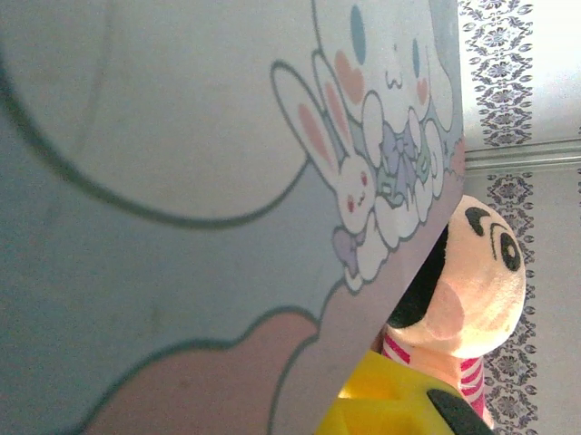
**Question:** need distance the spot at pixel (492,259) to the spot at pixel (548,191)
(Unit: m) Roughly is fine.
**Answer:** 0.55 m

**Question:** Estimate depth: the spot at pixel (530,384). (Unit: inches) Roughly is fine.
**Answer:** 21 in

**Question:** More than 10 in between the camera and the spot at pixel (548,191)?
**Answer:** Yes

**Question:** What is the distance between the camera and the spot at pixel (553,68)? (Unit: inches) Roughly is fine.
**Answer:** 18 in

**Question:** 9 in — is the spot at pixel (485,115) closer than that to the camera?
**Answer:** No

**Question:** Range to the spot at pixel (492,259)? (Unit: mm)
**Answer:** 183 mm

